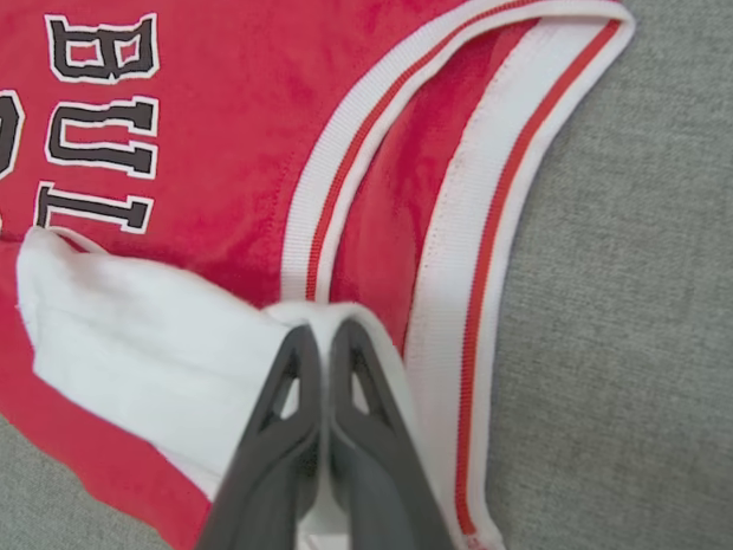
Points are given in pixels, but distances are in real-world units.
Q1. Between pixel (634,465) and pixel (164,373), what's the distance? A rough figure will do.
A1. 4 inches.

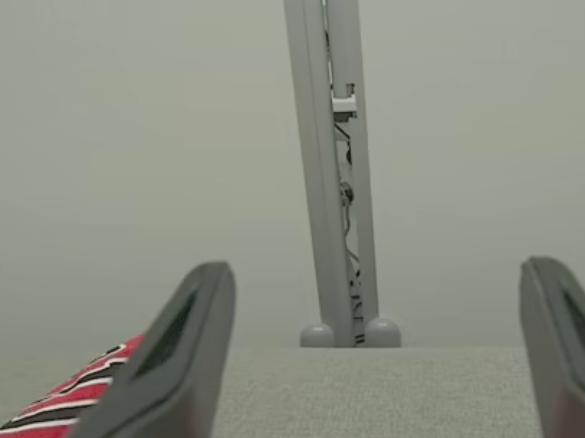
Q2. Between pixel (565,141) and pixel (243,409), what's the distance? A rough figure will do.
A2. 16 inches.

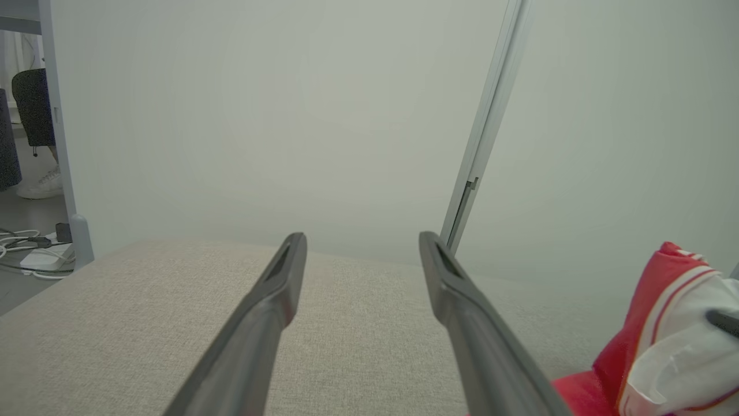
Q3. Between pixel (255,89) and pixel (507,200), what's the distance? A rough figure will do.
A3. 27 inches.

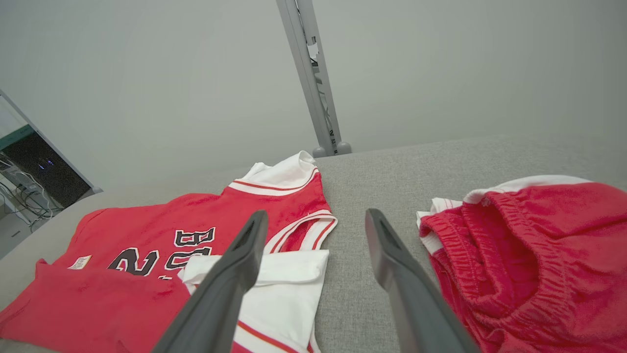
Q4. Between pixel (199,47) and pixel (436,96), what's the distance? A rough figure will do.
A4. 23 inches.

